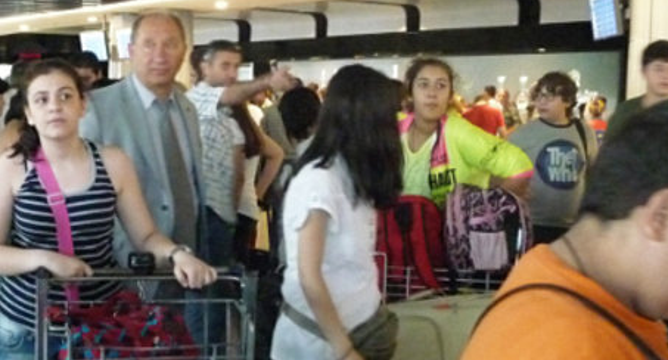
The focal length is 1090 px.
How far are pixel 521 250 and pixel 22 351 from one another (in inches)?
87.5

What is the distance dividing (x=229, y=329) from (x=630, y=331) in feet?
5.18

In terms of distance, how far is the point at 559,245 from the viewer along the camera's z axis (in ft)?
4.50

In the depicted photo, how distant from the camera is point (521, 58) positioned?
15.9 metres

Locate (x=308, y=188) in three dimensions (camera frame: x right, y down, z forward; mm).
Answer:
(-65, 21, 2822)

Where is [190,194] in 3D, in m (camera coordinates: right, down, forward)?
(-0.51, 0.05, 3.90)

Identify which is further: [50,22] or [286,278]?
[50,22]

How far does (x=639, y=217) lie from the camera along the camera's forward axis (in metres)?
1.28

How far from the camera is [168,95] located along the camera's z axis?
3861 mm

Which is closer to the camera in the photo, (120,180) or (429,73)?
(120,180)

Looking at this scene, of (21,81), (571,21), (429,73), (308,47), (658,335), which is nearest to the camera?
(658,335)

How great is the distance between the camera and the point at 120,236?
351 cm

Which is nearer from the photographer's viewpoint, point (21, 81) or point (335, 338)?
point (335, 338)

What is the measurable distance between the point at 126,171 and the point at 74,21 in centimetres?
1840

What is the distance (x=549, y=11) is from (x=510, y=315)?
604 inches

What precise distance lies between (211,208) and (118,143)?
156 centimetres

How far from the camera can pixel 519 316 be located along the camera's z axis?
49.2 inches

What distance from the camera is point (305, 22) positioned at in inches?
808

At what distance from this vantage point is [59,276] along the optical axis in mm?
2601

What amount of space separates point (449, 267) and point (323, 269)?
4.95 feet

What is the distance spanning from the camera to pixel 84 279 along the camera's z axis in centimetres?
253

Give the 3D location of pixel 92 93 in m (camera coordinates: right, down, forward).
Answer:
(-0.84, -0.30, 3.77)

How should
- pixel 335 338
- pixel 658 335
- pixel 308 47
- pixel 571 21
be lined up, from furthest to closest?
pixel 308 47
pixel 571 21
pixel 335 338
pixel 658 335
